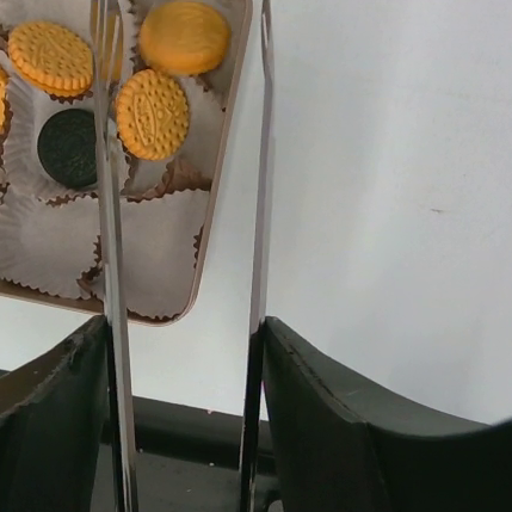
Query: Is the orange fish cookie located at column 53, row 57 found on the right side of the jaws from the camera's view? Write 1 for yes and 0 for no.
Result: 0
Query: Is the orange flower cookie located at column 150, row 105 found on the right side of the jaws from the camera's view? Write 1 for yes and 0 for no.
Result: 0
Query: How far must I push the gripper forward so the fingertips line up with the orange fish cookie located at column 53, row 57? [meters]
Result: 0.167 m
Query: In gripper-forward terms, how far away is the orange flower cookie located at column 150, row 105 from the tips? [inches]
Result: 5.8 in
